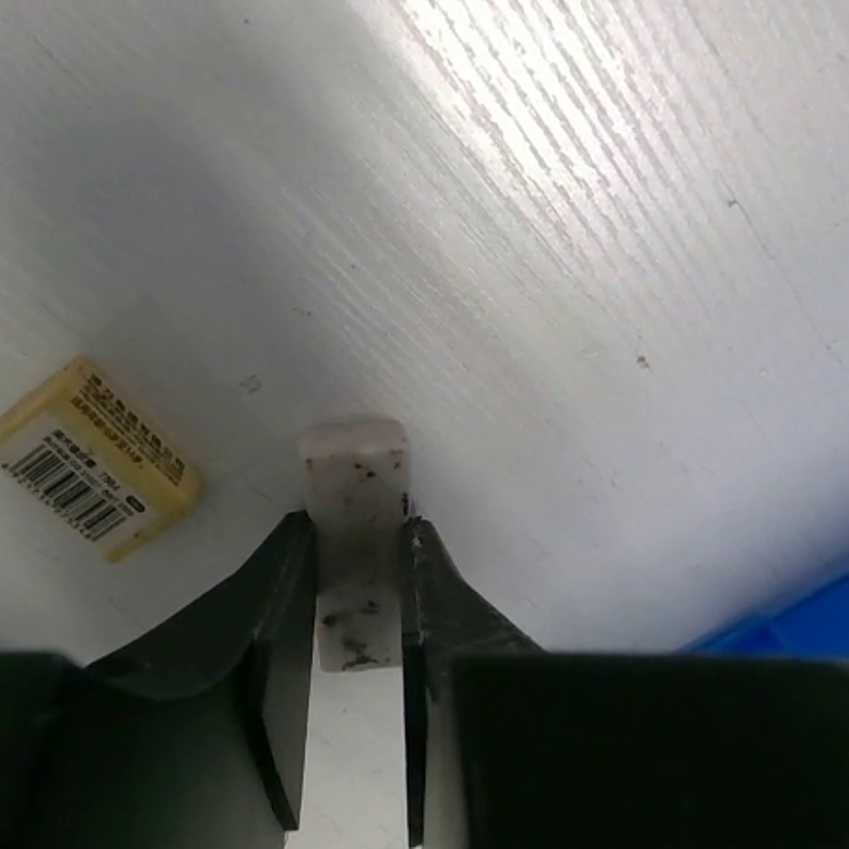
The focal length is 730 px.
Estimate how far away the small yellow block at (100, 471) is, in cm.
12.7
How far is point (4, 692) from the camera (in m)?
0.04
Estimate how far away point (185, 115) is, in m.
0.11
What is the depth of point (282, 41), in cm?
11.0
